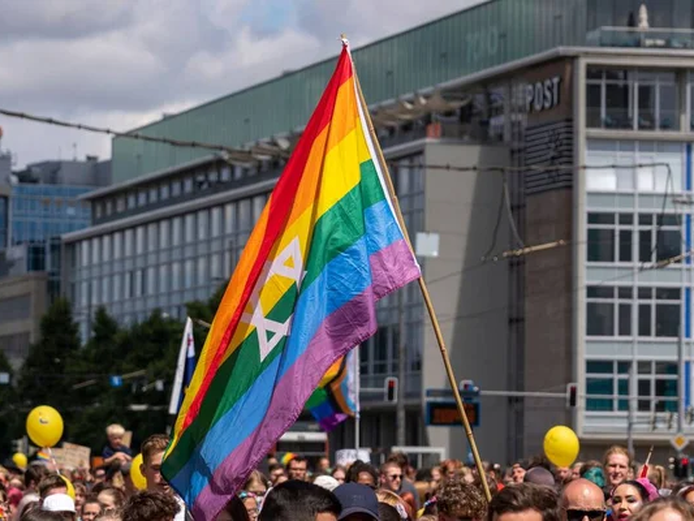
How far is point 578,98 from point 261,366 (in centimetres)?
6620

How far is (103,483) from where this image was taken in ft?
50.6

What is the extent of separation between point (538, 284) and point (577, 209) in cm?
331

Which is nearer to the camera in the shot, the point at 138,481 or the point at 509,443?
the point at 138,481

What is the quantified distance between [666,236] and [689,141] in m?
3.42

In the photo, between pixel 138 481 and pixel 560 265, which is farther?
pixel 560 265

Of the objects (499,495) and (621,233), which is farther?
(621,233)

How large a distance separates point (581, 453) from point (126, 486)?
2465 inches

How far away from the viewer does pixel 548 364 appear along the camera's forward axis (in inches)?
3005

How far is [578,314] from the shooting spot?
75.5m

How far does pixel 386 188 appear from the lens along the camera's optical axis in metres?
11.4

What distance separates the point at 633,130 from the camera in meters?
76.9

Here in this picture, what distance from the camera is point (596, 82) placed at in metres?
76.8

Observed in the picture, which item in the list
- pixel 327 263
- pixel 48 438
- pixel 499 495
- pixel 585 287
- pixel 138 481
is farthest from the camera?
pixel 585 287

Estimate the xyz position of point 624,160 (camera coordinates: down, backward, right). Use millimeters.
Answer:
(-3378, -76752, 9405)

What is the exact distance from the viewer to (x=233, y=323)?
36.0ft

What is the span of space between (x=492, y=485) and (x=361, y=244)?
618cm

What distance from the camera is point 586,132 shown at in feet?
250

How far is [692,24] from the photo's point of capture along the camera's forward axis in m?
76.9

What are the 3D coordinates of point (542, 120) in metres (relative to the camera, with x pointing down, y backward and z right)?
(-4.80, -77.58, 6.69)

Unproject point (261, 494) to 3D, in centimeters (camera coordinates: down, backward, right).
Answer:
(152, -1471, -56)

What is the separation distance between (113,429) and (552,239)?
2240 inches

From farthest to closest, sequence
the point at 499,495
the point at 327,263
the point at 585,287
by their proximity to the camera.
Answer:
the point at 585,287, the point at 327,263, the point at 499,495
